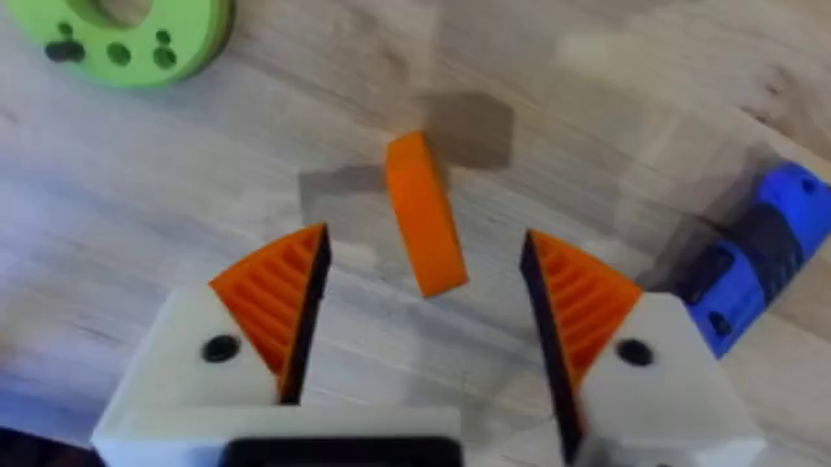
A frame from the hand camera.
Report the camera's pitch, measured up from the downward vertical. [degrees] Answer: 27
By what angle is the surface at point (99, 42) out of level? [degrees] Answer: 1
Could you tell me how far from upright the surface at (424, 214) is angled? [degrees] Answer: 43
